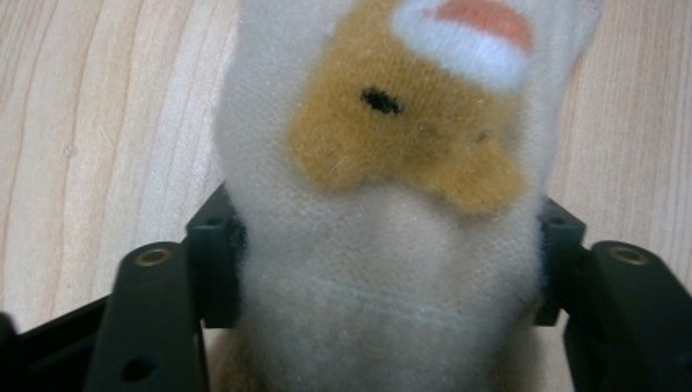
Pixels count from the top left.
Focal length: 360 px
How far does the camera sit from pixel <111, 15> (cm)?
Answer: 11.7 centimeters
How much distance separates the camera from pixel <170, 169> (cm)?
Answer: 10.9 centimeters
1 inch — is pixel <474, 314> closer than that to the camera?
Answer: no
